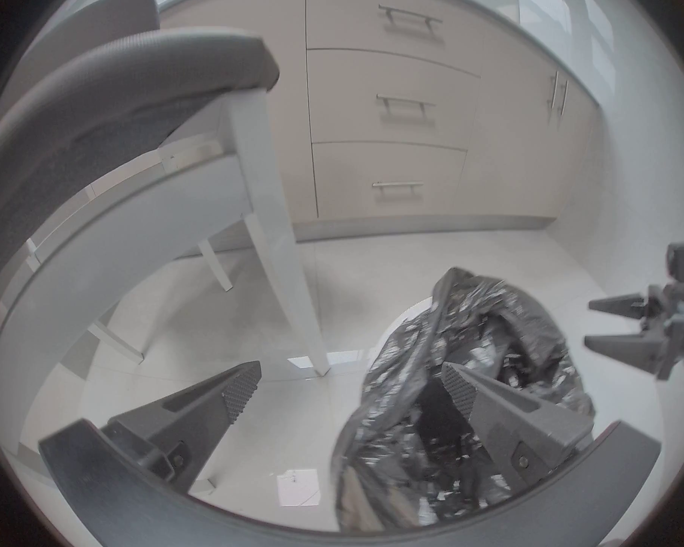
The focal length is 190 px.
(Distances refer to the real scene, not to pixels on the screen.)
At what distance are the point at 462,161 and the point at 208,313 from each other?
33.66 inches

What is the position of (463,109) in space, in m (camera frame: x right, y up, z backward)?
(0.324, 0.439, -0.365)

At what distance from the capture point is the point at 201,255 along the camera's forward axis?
0.652m

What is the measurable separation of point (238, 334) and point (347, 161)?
0.511m

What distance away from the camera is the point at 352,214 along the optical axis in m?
0.576

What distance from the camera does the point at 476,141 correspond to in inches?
16.91

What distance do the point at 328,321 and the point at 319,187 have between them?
353mm

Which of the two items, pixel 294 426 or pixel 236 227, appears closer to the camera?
pixel 294 426

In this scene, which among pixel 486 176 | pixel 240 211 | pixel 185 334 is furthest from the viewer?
pixel 486 176

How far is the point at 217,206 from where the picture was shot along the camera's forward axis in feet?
0.309

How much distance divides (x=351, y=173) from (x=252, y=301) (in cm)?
43.5

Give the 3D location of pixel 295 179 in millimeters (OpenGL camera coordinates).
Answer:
(-123, 247, -477)

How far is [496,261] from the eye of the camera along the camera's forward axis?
0.599 meters

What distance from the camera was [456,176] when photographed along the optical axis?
1.676ft

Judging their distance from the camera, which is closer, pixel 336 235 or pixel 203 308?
pixel 203 308

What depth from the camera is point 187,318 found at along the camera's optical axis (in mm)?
453

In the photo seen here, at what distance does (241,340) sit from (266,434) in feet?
0.704

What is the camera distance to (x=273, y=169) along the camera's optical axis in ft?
0.372

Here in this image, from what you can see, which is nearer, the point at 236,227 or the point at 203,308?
the point at 203,308

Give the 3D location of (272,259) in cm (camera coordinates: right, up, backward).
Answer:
(-5.5, 1.1, -14.9)

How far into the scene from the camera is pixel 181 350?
0.386 meters

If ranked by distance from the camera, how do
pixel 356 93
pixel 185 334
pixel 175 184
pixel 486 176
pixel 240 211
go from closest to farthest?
pixel 175 184
pixel 240 211
pixel 356 93
pixel 185 334
pixel 486 176

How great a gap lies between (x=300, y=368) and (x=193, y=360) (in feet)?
0.870
